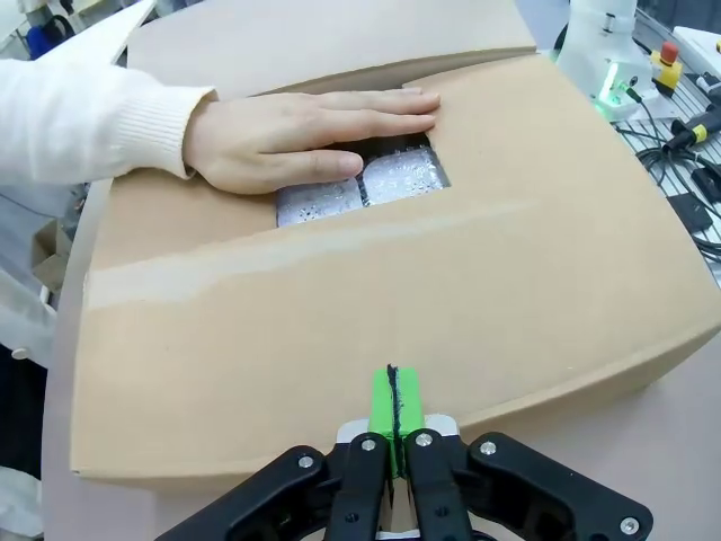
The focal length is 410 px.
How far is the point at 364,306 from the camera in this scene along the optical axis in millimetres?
177

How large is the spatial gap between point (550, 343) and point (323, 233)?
0.383 feet

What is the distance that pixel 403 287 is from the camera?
0.179 m

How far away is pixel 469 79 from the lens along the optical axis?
0.267 meters

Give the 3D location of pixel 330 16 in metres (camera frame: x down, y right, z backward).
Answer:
(-0.202, -0.022, -0.274)

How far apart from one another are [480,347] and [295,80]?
0.739ft

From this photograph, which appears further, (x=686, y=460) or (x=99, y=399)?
(x=686, y=460)

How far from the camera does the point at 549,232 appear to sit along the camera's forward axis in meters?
0.184

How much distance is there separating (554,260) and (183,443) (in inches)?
7.27

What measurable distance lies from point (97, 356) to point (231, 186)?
127 millimetres

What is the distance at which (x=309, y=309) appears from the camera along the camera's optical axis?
0.589 ft

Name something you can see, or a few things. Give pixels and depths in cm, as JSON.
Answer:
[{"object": "wrapped clocks", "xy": [361, 189], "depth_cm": 25.5}]

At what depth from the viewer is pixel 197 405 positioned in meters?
0.162

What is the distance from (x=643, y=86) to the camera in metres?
0.558

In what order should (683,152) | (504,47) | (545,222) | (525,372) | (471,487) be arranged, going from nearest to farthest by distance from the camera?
(471,487)
(525,372)
(545,222)
(504,47)
(683,152)

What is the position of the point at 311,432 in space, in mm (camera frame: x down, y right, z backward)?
(61, -19, -152)

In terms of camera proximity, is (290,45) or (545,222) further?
(290,45)

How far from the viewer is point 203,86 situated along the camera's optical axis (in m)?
0.273
